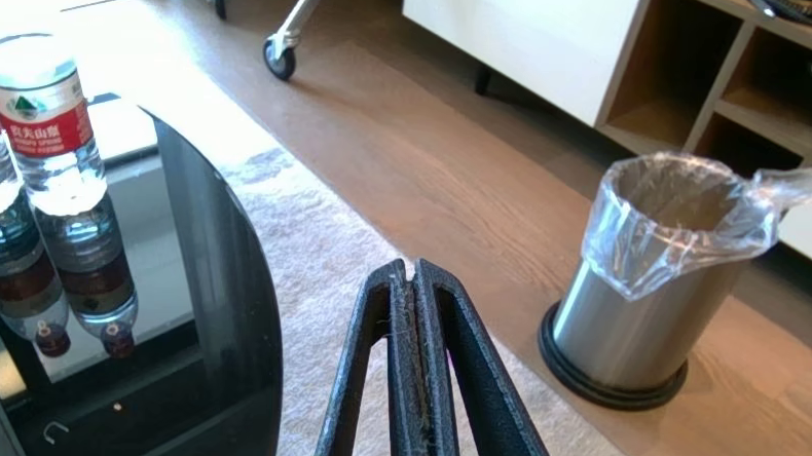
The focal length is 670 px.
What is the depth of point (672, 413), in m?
1.00
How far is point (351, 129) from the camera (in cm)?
149.0
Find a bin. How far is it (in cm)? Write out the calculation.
Pixel: (641, 323)
Edge pixels: (566, 384), (727, 167)
Size in pixels = √((727 − 566)² + (384 − 167)²) = 270 px
Actual size ≈ 37.2 cm
Depth = focal length × actual size ÷ size in pixels = 670 × 37.2 ÷ 270 = 92.3 cm
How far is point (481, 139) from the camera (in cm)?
149.5
